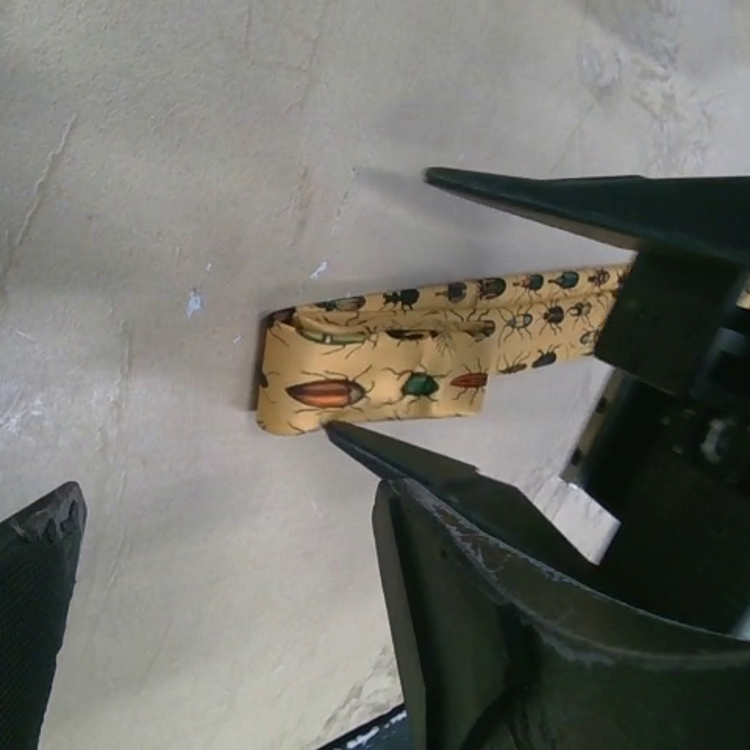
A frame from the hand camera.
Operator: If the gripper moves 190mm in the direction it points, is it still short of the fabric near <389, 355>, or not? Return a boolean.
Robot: False
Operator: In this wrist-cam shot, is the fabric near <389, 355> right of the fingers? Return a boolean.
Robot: True
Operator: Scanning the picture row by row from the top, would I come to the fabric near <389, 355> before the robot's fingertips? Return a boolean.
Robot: True
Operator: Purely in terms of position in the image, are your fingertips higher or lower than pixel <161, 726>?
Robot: Higher
